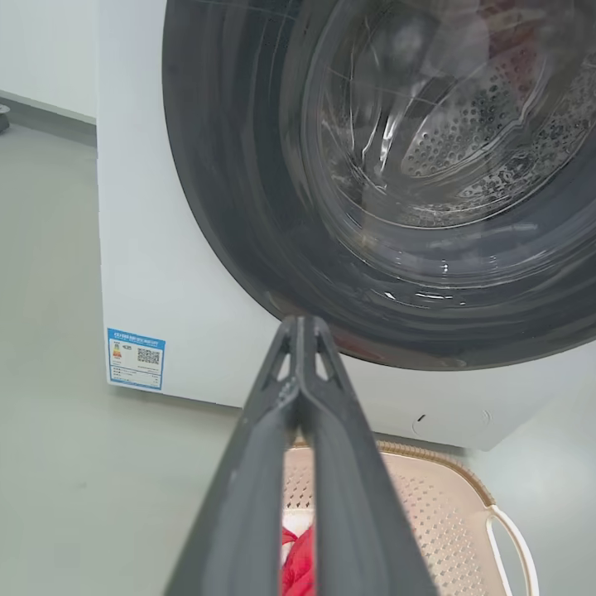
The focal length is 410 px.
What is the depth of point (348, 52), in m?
0.29
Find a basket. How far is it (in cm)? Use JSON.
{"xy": [448, 503], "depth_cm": 47.7}
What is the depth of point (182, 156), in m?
0.31
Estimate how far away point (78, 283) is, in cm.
66.3
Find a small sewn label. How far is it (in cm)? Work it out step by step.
Location: (135, 350)
Endpoints: (109, 356), (163, 362)
Span in pixels = √((163 - 109)² + (362 - 356)²) = 54 px
Real span ≈ 7.0 cm
Distance from the camera = focal length · real span / span in pixels = 410 · 7.0 / 54 = 53.1 cm
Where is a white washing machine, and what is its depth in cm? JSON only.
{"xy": [455, 175], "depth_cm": 37.7}
